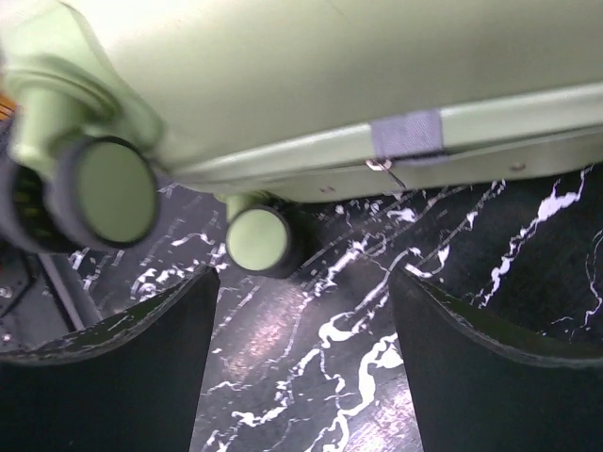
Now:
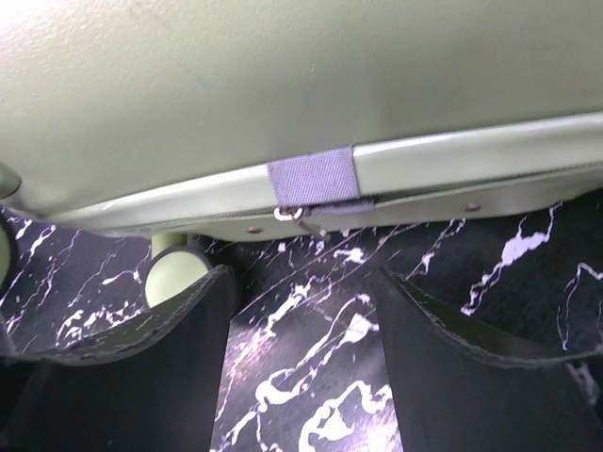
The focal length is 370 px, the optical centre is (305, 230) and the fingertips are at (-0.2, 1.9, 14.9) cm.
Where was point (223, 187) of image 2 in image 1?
[331, 142]
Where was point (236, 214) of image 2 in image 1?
[334, 166]
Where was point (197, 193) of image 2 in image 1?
[308, 147]
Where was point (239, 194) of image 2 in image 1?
[342, 148]
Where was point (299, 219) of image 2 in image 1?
[389, 170]
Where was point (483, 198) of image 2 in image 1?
[528, 157]
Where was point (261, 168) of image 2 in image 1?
[364, 125]
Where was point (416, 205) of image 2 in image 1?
[471, 163]
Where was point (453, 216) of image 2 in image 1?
[498, 176]
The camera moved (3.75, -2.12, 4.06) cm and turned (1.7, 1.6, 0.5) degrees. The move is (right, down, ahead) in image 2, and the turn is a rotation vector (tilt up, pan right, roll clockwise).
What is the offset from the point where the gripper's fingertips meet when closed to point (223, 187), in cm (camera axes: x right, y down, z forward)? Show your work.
Match in image 1: (331, 142)
Lens distortion: small
Corrected for the turn = (331, 142) rotated by (-1.7, -1.6, -0.5) degrees = (320, 153)
Disparity in x = 320 - 223 = 97 px
Pixels from centre = 320 - 305 = 15 px
Depth = (focal length × move right - pixels from centre × move ahead) / disparity = (370 × 3.75 - 15 × 4.06) / 97 = (1387.5 - 60.9) / 97 = 1326.6 / 97 = 13.7 cm
Right of the camera = (x - centre x) × depth / focal length = (223 - 305) × 13.7 / 370 = -3.0 cm
Down from the camera = (y - centre y) × depth / focal length = (187 - 230) × 13.7 / 370 = -1.6 cm
From the fingertips = (right, down, depth) - fingertips = (-3.0, -1.6, 13.7) - (-0.2, 1.9, 14.9) = (-2.8, -3.5, -1.2) cm
Between the fingers? no
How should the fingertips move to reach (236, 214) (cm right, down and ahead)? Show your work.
Match in image 1: (334, 166)
Lens distortion: small
Corrected for the turn = (334, 166) rotated by (-1.7, -1.6, -0.5) degrees = (323, 177)
Disparity in x = 323 - 236 = 87 px
Pixels from centre = 323 - 305 = 18 px
Depth = (focal length × move right - pixels from centre × move ahead) / disparity = (370 × 3.75 - 18 × 4.06) / 87 = (1387.5 - 73.08) / 87 = 1314.42 / 87 = 15.1 cm
Right of the camera = (x - centre x) × depth / focal length = (236 - 305) × 15.1 / 370 = -2.8 cm
Down from the camera = (y - centre y) × depth / focal length = (214 - 230) × 15.1 / 370 = -0.7 cm
From the fingertips = (right, down, depth) - fingertips = (-2.8, -0.7, 15.1) - (-0.2, 1.9, 14.9) = (-2.6, -2.6, 0.2) cm
Between the fingers? no
